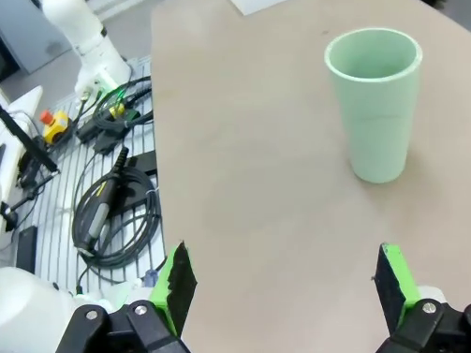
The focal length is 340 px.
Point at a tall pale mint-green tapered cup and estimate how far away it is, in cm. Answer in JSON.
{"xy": [377, 110], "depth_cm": 28.9}
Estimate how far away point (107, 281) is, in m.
0.535
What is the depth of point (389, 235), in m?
0.339
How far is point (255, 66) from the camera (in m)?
0.602
